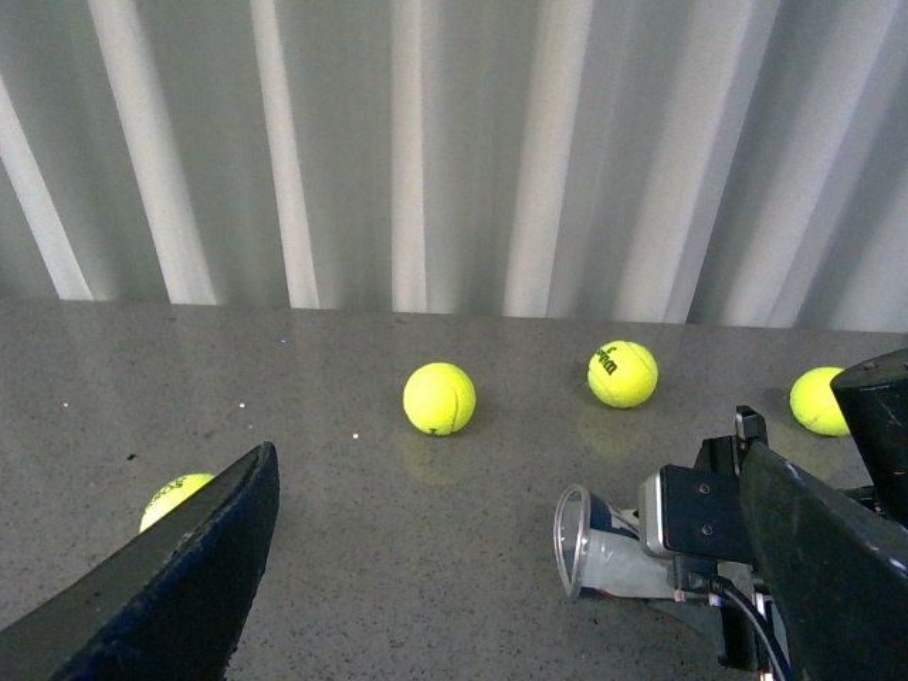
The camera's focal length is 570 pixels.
Query: How far sideways, vertically and forward or back is the can near (602,548) from the tool tip?
Result: Right by 7 cm, down by 18 cm and forward by 14 cm
